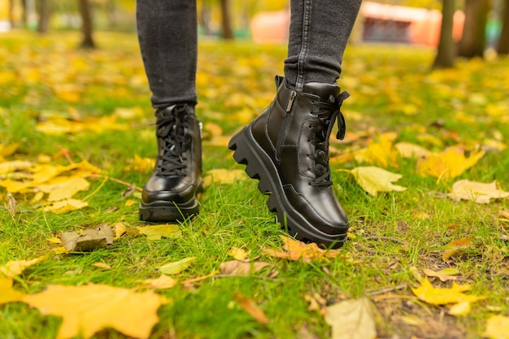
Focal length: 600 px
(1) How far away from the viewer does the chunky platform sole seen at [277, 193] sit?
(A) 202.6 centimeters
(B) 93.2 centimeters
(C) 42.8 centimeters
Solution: B
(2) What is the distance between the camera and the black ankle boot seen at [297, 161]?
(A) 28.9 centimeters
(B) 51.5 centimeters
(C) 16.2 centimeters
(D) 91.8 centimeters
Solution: D
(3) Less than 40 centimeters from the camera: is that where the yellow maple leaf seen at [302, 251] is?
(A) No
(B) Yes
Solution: A
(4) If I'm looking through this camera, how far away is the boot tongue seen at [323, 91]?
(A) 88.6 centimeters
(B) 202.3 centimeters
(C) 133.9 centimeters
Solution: A
